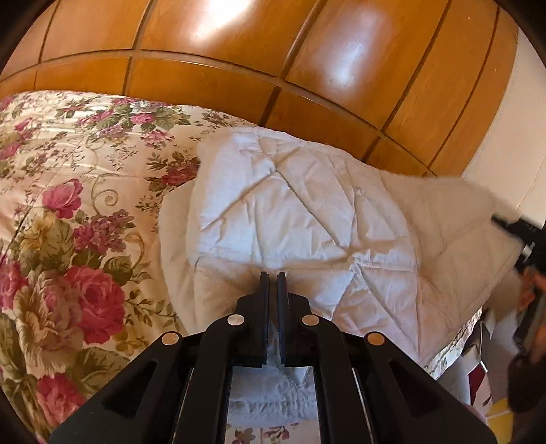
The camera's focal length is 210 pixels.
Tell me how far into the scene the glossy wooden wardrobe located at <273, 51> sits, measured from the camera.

Roughly 387 millimeters.

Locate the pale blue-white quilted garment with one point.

<307, 219>

